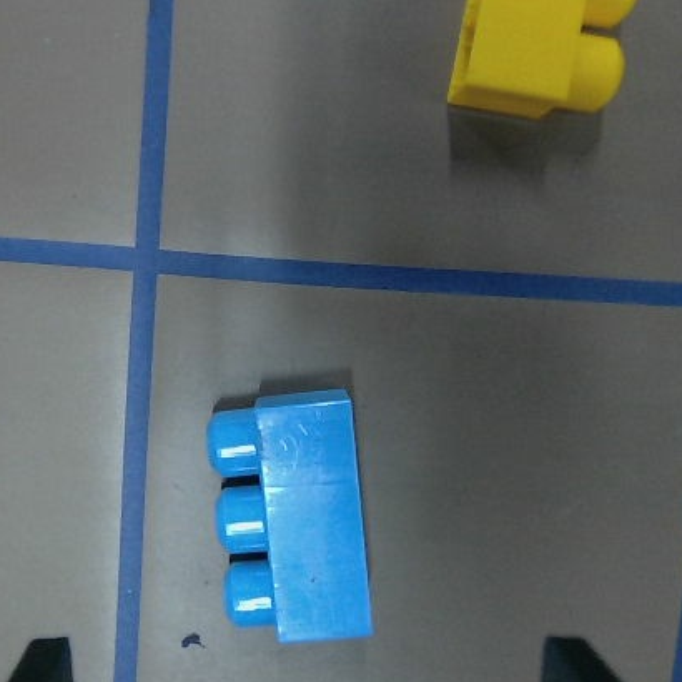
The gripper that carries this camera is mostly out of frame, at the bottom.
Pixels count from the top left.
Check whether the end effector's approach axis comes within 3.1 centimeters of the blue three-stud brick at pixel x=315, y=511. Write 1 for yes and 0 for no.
1

